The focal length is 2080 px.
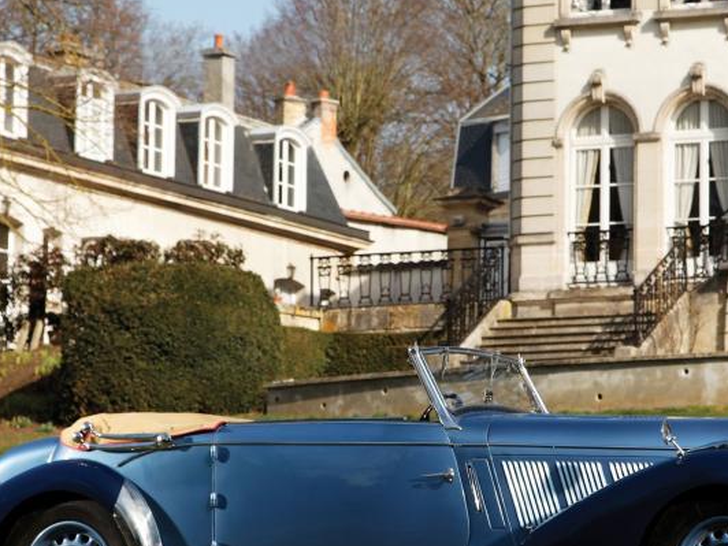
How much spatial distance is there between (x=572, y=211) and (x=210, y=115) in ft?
38.1

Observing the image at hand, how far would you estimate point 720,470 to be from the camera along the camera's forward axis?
8.68m

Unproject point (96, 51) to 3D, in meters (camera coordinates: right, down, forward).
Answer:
(-3.24, -2.69, 25.33)

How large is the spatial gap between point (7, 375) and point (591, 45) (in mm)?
10801

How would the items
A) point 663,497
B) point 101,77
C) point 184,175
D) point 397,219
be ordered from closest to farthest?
point 663,497 → point 101,77 → point 184,175 → point 397,219

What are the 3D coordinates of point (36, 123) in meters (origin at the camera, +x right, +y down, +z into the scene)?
(-6.01, -2.74, 38.37)

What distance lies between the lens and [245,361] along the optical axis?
3076 centimetres

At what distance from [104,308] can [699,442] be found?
21844 millimetres

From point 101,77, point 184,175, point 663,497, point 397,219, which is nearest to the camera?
point 663,497

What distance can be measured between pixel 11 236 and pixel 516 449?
29.0m

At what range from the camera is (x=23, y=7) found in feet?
65.9

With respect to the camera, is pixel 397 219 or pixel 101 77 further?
pixel 397 219

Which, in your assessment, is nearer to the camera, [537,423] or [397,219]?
[537,423]

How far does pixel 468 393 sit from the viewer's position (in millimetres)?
9796

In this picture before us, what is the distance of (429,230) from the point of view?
174 ft

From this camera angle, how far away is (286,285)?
44.2 meters

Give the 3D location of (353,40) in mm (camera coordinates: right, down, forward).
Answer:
(-320, -7310, 65374)

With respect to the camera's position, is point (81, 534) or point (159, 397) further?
point (159, 397)

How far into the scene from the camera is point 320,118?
2197 inches

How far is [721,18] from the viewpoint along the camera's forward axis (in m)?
33.0

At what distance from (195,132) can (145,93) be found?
77.3 inches

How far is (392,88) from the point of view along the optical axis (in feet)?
212

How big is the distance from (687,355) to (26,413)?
10.6 meters
